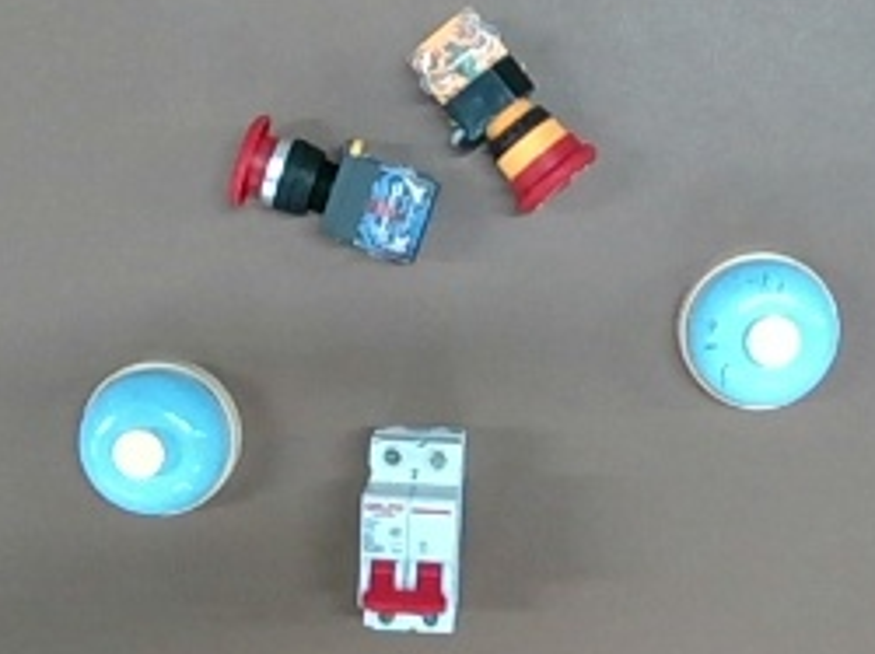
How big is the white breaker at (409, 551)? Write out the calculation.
Real size ≈ 7.7 cm
Opposite edges: (407, 631), (414, 428)
Size in the image = √((414 - 407)² + (631 - 428)²) = 203 px
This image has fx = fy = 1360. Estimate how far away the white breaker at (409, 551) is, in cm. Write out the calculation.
Depth = focal length × real size / size in the image = 1360 × 7.7 / 203 = 51.6 cm
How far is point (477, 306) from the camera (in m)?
0.557
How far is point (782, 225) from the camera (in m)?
0.553
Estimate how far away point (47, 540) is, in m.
0.570
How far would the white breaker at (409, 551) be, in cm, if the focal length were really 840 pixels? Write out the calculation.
Depth = focal length × real size / size in the image = 840 × 7.7 / 203 = 31.9 cm
